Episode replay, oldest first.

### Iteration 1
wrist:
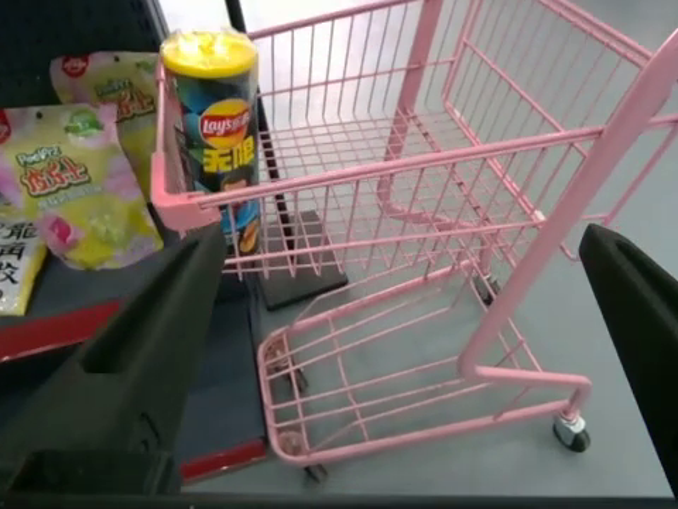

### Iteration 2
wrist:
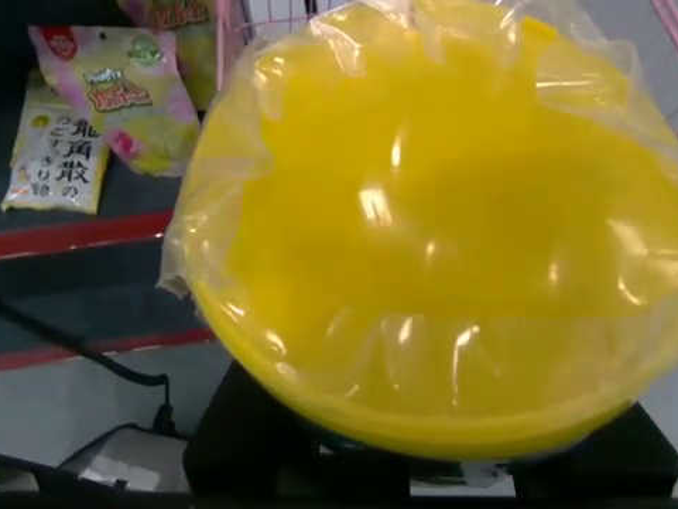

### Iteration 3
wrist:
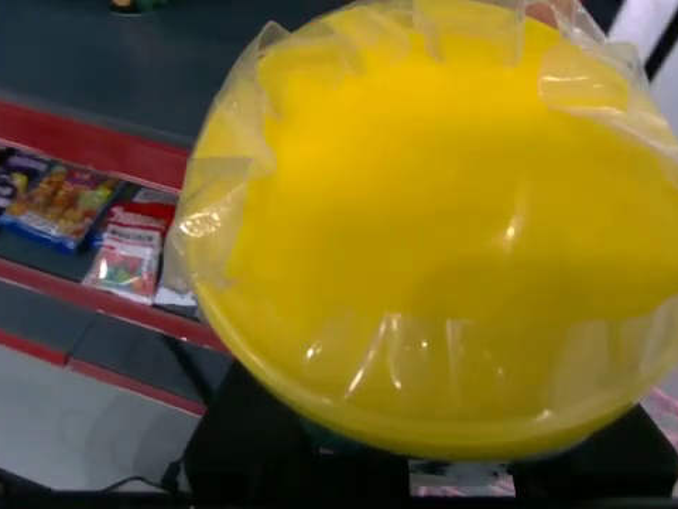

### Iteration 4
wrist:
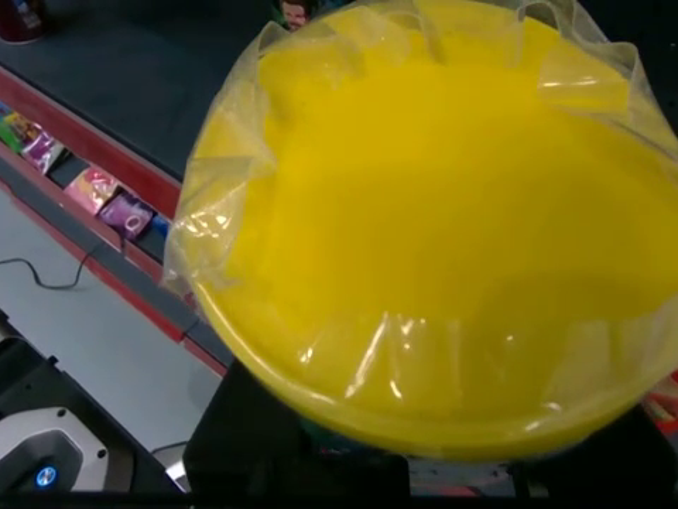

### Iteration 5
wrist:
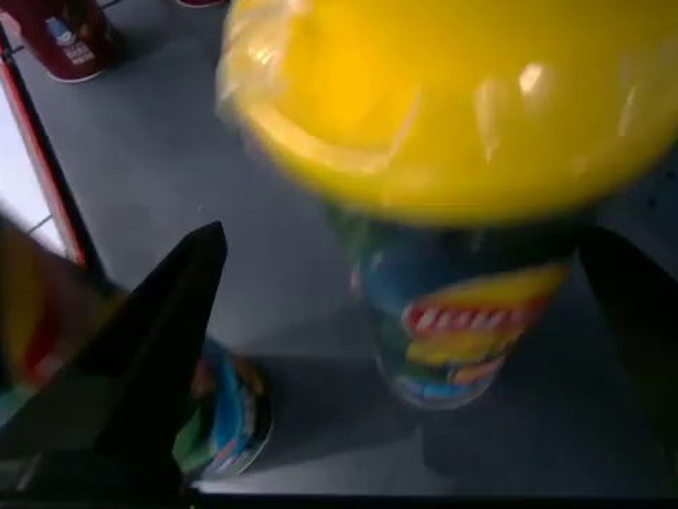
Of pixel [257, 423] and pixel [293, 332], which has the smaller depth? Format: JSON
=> {"value": "pixel [257, 423]"}
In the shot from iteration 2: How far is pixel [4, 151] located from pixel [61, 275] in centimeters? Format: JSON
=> {"value_cm": 41.8}
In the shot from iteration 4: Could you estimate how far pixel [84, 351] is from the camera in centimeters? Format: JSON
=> {"value_cm": 135.9}
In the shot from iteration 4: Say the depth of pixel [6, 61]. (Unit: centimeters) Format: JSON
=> {"value_cm": 55.3}
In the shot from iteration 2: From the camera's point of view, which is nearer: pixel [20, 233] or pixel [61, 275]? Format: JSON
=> {"value": "pixel [20, 233]"}
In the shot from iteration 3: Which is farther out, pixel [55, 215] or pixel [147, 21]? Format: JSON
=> {"value": "pixel [55, 215]"}
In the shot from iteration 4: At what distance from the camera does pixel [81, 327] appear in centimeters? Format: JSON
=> {"value_cm": 139.5}
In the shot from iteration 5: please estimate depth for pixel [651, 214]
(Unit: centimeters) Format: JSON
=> {"value_cm": 25.0}
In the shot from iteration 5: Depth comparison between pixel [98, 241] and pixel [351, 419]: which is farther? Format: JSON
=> {"value": "pixel [98, 241]"}
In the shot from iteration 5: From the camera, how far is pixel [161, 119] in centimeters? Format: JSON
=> {"value_cm": 35.4}
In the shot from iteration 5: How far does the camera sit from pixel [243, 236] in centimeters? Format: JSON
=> {"value_cm": 29.6}
